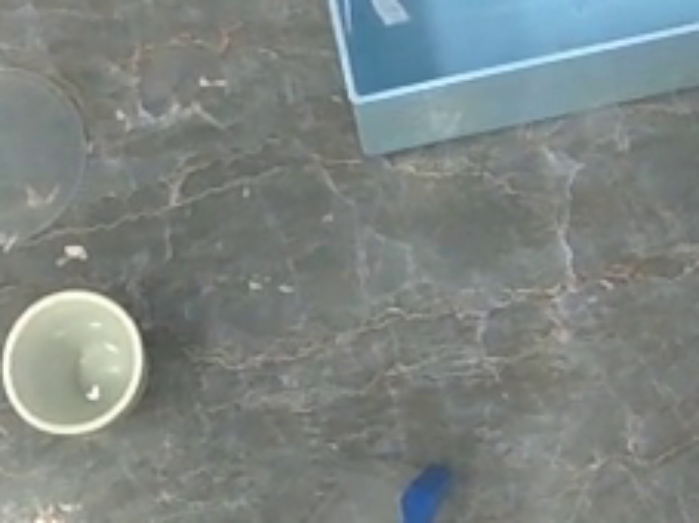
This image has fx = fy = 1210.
Operator: Determine the physical width of the tiny white cup at [75, 361].
[a] 8.5 centimetres
[b] 2.4 centimetres
[c] 4.5 centimetres
Robot: c
